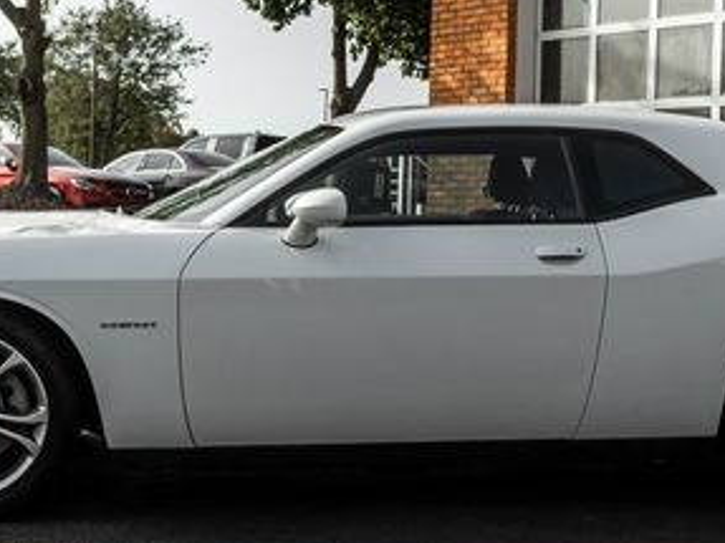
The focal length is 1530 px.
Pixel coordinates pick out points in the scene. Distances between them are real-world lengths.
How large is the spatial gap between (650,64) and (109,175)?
15512 millimetres

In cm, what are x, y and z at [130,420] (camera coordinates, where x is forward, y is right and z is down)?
(526, -79, 51)

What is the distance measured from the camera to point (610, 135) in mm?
5603

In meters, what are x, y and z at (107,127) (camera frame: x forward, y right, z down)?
(72.98, -12.09, -6.83)

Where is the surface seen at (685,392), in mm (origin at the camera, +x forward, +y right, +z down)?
(5427, 1154, 433)

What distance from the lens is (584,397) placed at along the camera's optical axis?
17.6 feet

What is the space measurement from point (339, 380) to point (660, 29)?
23.2ft

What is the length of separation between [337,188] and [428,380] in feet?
2.48

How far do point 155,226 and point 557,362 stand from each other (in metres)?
1.50

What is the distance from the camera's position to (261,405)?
5.27m

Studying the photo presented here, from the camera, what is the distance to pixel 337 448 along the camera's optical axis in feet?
17.5

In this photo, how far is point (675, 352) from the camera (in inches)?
212

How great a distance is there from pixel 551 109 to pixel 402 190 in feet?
2.28

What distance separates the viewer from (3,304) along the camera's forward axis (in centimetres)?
528

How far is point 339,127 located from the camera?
569 centimetres

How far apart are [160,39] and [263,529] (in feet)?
227

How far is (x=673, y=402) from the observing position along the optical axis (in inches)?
214

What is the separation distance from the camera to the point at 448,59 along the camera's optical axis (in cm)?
1306
